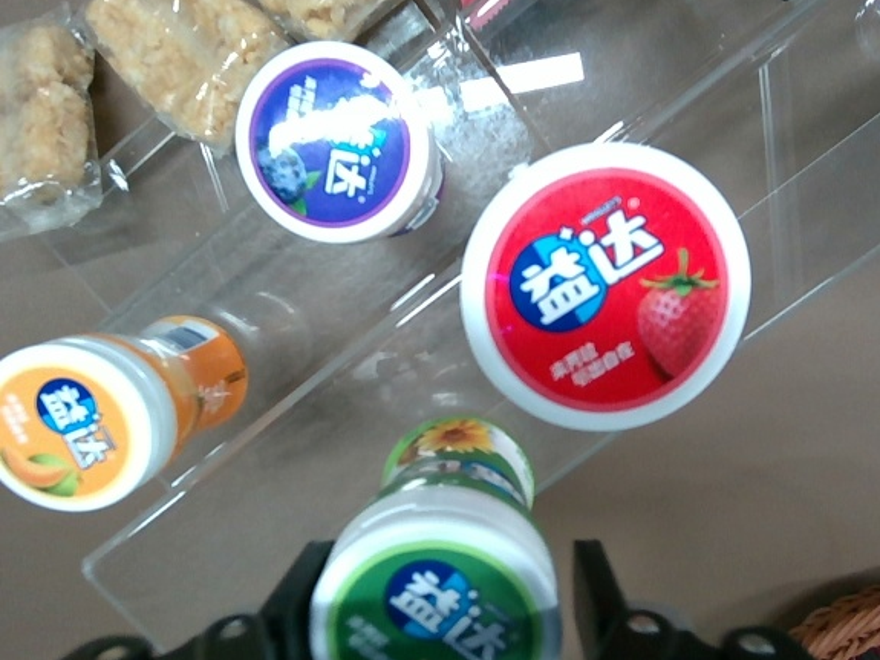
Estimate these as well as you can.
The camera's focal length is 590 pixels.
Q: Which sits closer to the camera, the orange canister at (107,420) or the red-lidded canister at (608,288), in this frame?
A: the red-lidded canister
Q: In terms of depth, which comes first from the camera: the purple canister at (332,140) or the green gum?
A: the green gum
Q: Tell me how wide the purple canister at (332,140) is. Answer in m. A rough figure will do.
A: 0.05 metres
